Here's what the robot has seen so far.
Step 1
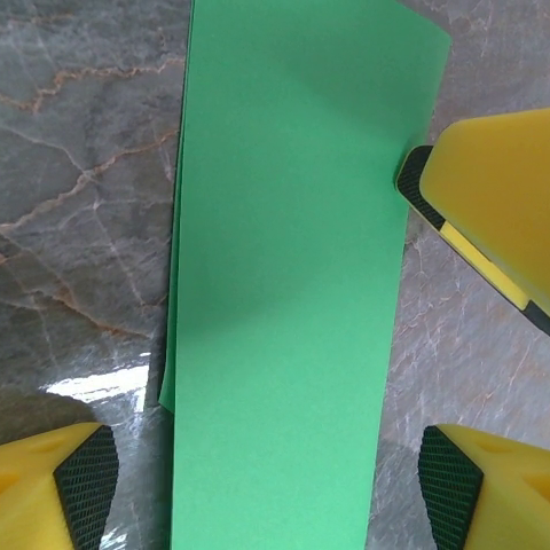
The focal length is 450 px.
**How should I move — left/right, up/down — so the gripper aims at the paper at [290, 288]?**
Right 0.006 m and up 0.016 m.

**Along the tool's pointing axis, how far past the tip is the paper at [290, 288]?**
About 0.040 m.

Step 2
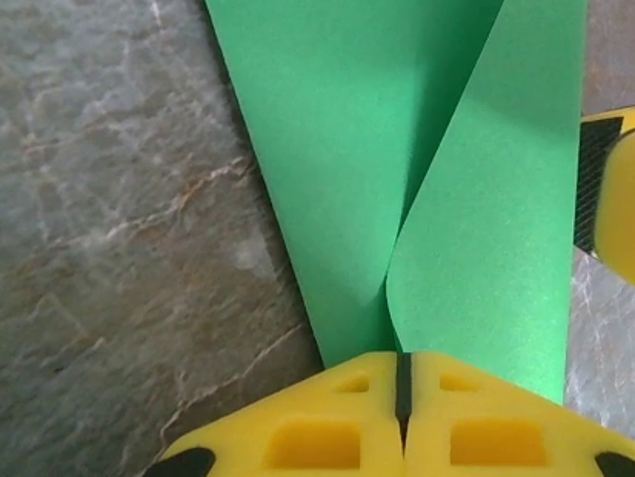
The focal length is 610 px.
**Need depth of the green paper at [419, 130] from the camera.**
About 0.096 m.

